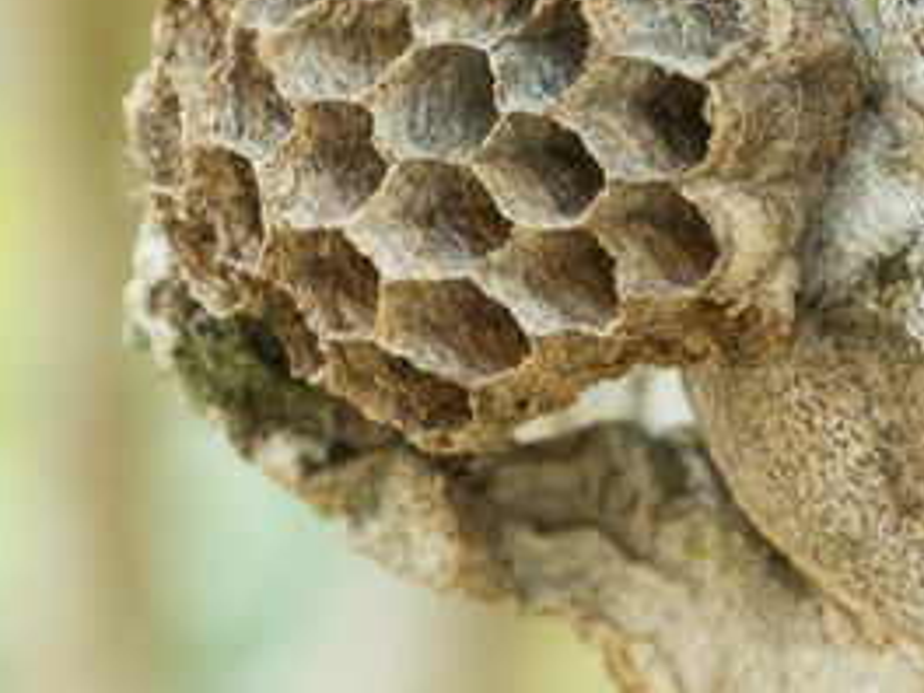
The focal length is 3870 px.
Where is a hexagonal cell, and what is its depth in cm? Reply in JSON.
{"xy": [428, 222], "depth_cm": 13.9}
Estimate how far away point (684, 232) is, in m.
0.14
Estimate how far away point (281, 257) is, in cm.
14.2
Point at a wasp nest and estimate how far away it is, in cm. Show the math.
Pixel: (495, 127)
Endpoints: (152, 204), (845, 50)
Apparent size = sqrt((845 - 152)^2 + (204 - 50)^2) = 710 px
Real size: about 2.5 cm
Distance = focal length * real size / apparent size = 3870 * 2.5 / 710 = 13.6 cm
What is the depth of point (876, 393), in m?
0.14
